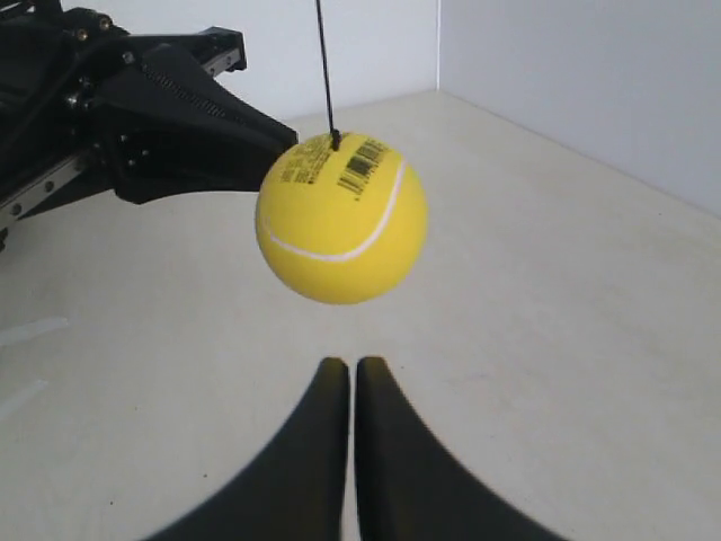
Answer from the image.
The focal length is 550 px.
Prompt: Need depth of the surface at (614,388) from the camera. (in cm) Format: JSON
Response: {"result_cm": 36.0}

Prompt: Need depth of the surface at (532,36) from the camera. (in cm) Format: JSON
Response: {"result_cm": 72.3}

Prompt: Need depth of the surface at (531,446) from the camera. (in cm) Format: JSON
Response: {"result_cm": 32.5}

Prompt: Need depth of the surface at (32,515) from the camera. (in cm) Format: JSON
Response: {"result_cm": 30.7}

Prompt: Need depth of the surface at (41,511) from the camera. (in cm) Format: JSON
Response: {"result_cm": 31.0}

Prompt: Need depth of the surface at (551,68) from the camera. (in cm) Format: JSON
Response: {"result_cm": 70.7}

